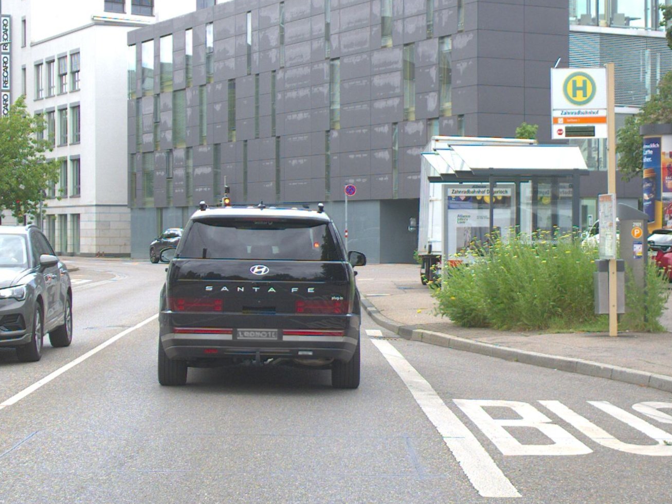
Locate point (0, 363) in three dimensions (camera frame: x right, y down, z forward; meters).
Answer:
(-3.80, 1.26, 19.87)

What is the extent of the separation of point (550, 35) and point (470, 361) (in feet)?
165

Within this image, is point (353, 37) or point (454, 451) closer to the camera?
point (454, 451)

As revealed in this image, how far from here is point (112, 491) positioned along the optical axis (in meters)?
10.0

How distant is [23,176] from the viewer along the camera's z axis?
64.6 metres

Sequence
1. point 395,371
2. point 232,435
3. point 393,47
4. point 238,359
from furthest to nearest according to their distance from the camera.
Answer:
point 393,47, point 395,371, point 238,359, point 232,435

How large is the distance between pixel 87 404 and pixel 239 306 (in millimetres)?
1548

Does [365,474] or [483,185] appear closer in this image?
[365,474]

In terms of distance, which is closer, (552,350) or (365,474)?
(365,474)

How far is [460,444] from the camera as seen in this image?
40.9 ft

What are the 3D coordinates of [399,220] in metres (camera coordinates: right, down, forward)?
(2.73, -1.35, 76.28)

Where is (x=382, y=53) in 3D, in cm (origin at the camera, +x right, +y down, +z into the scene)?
(204, -859, 7673)

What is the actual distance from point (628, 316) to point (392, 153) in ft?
175

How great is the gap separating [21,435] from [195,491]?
314 centimetres

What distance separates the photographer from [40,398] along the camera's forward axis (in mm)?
15527

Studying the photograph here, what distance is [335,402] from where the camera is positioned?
15319mm

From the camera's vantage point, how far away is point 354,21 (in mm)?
79368

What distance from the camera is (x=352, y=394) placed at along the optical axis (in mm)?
16272

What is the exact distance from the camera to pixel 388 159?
76456 millimetres

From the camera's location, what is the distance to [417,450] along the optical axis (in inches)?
474

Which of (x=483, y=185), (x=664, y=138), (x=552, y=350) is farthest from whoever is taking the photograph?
(x=664, y=138)

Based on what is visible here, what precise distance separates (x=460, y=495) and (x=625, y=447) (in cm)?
269

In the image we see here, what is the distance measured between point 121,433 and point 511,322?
1329cm
